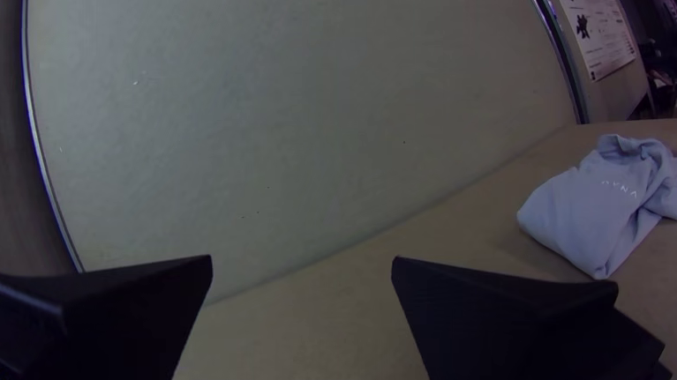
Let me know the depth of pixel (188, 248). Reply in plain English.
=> The depth is 0.522 m.
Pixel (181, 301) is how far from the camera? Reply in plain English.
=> The camera is 0.074 m from pixel (181, 301).
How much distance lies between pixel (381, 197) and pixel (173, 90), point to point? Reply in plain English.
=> Around 0.462 m, point to point.
